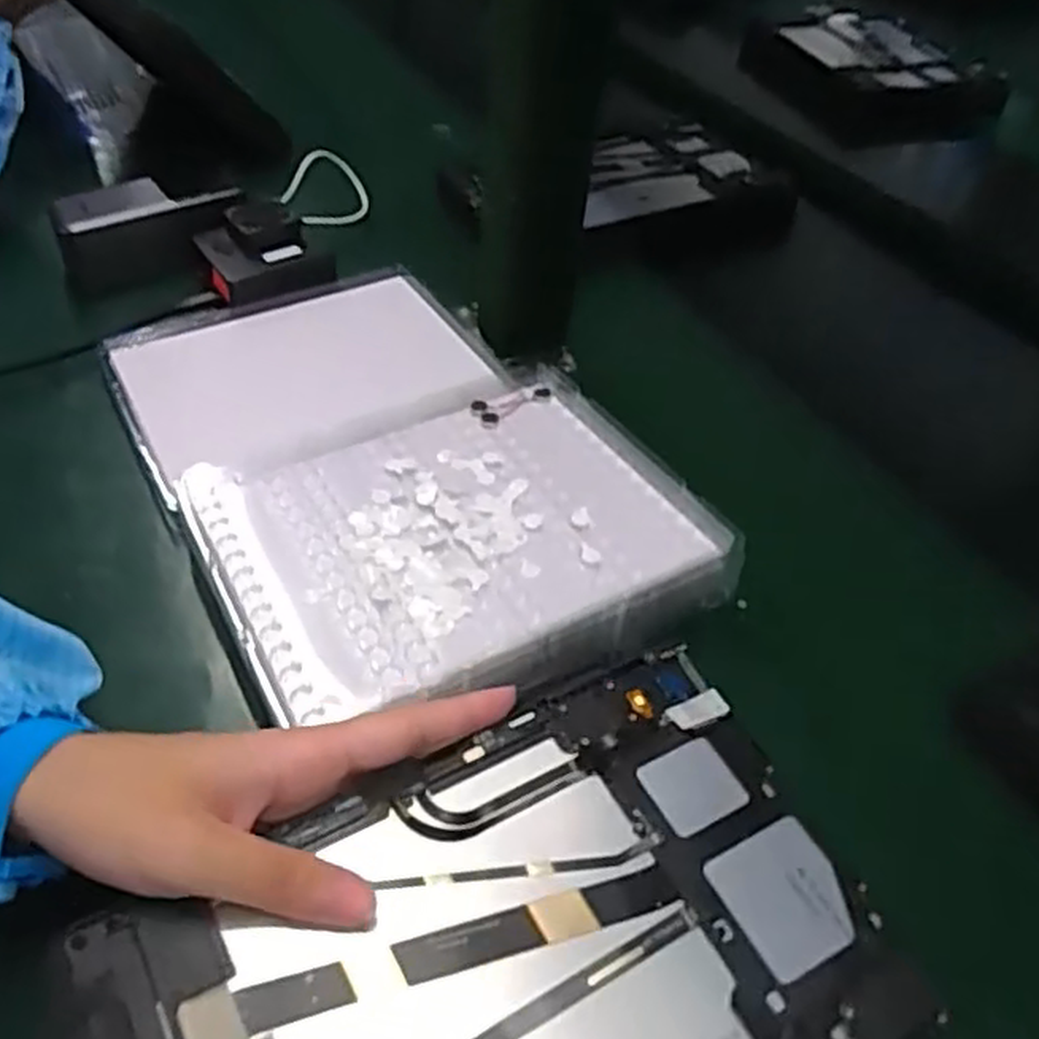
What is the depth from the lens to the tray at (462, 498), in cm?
46.4
